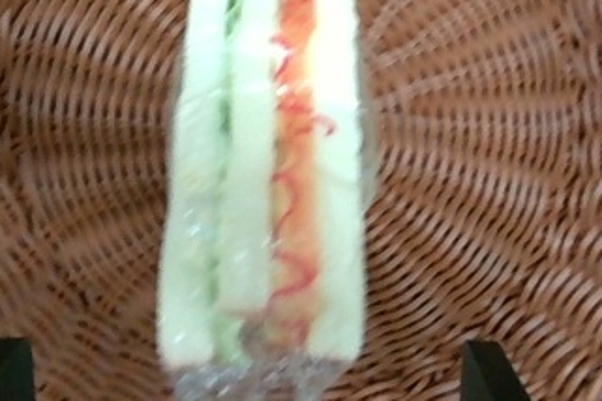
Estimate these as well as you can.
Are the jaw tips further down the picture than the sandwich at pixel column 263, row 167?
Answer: yes
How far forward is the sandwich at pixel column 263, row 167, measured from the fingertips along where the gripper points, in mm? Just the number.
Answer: 28
